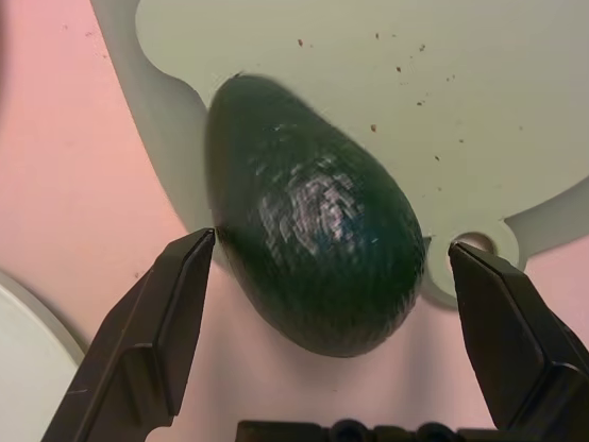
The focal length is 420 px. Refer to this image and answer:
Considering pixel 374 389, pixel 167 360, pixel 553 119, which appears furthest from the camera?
pixel 374 389

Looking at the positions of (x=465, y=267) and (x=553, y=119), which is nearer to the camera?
(x=465, y=267)

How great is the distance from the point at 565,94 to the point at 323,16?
0.300 ft

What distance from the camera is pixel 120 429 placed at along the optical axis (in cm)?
7.2

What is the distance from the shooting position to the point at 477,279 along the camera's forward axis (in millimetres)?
106

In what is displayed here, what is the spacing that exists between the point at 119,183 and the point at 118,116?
0.087 feet

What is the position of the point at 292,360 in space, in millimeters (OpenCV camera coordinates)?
(-1, 61, 181)

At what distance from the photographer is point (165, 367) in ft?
0.264

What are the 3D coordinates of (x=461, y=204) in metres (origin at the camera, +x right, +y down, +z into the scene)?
(0.064, -0.006, 0.161)

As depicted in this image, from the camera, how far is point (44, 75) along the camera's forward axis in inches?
6.49

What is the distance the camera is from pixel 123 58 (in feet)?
0.525

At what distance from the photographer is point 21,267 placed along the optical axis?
0.597ft

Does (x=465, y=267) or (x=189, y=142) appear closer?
(x=465, y=267)

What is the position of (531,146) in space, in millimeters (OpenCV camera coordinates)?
(88, -28, 155)

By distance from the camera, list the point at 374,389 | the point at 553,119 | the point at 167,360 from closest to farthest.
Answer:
1. the point at 167,360
2. the point at 553,119
3. the point at 374,389

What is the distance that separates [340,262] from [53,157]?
134mm

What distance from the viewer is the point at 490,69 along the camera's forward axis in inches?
5.95

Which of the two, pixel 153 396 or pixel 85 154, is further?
pixel 85 154

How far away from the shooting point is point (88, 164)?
0.170m

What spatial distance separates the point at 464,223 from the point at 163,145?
12.1 centimetres

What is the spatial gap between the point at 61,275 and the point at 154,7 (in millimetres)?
117

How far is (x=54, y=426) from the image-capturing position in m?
0.062

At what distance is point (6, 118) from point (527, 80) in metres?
0.201
